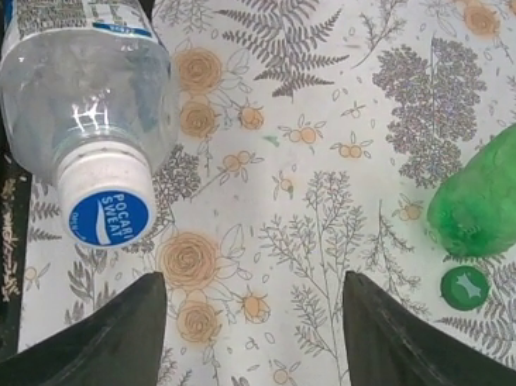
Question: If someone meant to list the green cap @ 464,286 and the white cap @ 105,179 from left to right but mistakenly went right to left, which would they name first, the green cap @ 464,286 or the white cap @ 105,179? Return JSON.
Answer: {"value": "the green cap"}

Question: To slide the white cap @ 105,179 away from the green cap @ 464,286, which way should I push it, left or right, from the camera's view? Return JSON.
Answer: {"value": "left"}

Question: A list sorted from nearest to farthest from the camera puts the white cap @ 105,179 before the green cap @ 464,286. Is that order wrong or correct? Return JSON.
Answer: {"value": "correct"}

